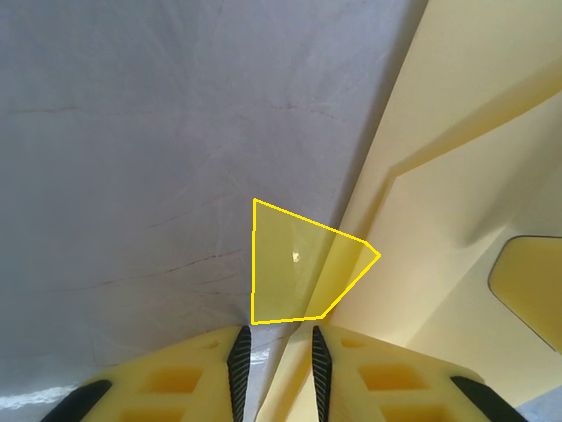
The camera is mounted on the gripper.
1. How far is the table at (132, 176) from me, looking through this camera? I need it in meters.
approx. 0.064 meters
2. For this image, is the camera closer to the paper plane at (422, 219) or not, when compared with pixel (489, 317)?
yes
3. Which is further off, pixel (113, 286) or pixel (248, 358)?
pixel (248, 358)
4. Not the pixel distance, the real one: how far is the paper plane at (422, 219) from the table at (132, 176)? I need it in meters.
approx. 0.075 meters
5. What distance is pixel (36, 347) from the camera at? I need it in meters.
approx. 0.070 meters
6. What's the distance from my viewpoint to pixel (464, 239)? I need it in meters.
approx. 0.105 meters
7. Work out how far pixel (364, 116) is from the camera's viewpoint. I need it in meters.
approx. 0.080 meters
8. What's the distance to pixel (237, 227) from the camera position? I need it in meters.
approx. 0.078 meters
